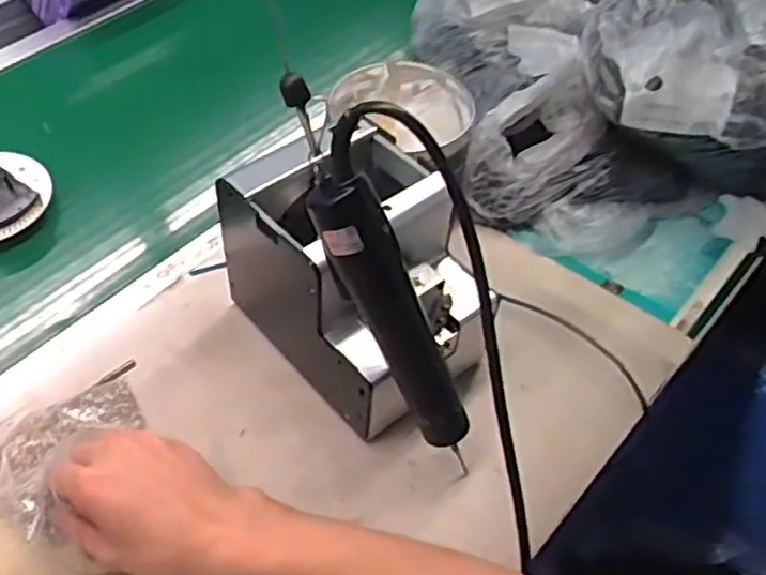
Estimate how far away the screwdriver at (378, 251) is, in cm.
45.9
